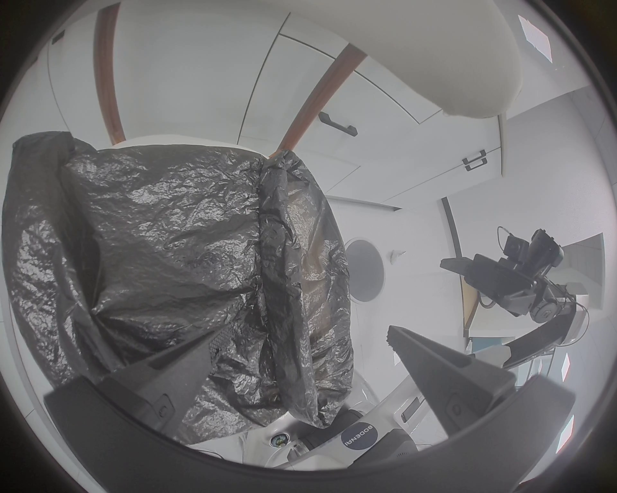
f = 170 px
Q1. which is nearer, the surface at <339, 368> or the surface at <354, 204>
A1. the surface at <339, 368>

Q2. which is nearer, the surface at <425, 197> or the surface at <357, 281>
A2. the surface at <357, 281>

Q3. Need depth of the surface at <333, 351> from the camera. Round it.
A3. 18 centimeters

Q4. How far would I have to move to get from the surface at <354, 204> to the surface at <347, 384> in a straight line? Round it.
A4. 90 centimeters

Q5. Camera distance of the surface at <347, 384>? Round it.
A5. 17 centimeters

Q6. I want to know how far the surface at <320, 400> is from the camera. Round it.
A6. 15 centimeters

